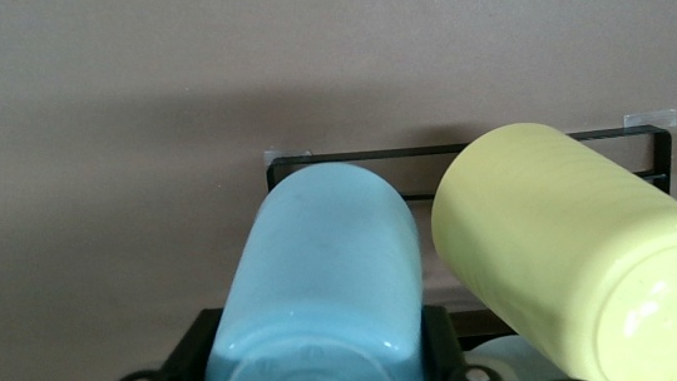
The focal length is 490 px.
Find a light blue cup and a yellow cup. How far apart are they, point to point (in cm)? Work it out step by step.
Light blue cup: pixel (316, 357), depth ≈ 11.5 cm
Yellow cup: pixel (619, 282), depth ≈ 12.0 cm
Gap in the image plane ≈ 7.7 cm
Depth gap = 12.0 − 11.5 = 0.5 cm
Total distance = √(gap in the image plane² + depth gap²) = √(7.7² + 0.5²) = 7.7 cm
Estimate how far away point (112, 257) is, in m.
0.296
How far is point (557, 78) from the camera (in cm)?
27.6
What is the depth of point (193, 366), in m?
0.126
